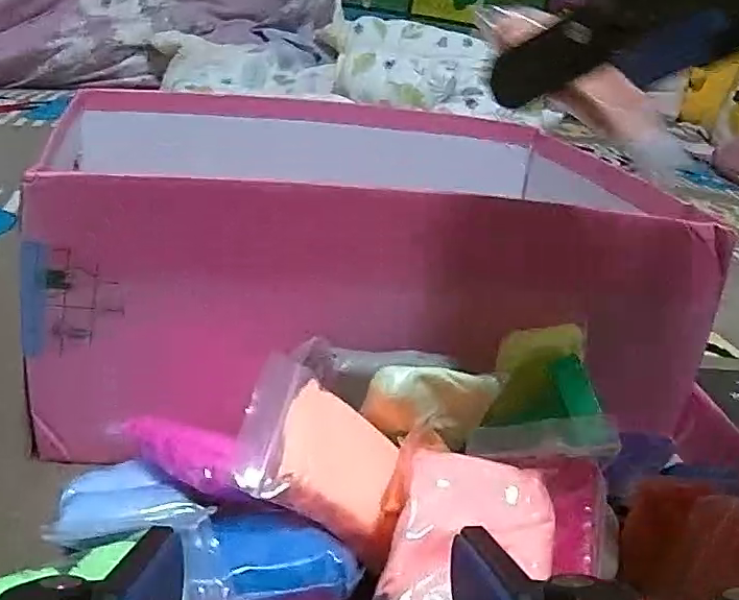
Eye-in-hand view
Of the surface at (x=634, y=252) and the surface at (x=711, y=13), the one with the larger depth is the surface at (x=634, y=252).
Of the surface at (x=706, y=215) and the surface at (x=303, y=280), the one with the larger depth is the surface at (x=706, y=215).
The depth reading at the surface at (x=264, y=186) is 24.5 centimeters.
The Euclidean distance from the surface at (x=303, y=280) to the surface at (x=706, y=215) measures 18.2 centimeters.
